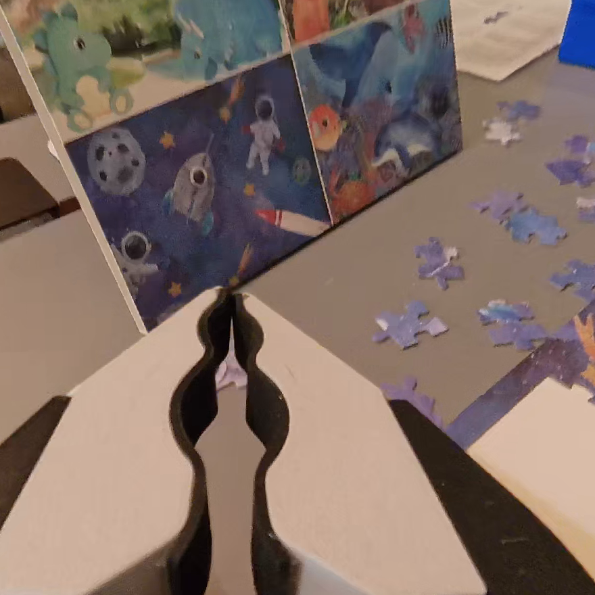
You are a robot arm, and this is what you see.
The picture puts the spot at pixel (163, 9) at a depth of 10.9in.
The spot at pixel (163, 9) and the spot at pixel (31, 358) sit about 7.6in from each other.
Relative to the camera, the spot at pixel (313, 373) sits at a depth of 4.0in.
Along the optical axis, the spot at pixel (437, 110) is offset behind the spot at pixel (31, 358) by 5.7in.
